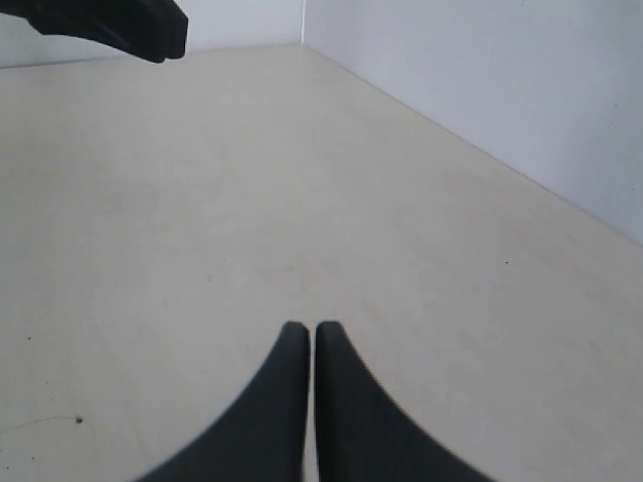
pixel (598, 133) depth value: 48 centimetres.
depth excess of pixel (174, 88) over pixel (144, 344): 40 centimetres.
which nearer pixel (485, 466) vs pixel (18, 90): Pixel (485, 466).
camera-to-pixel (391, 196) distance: 52 centimetres.
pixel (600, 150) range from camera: 48 centimetres.
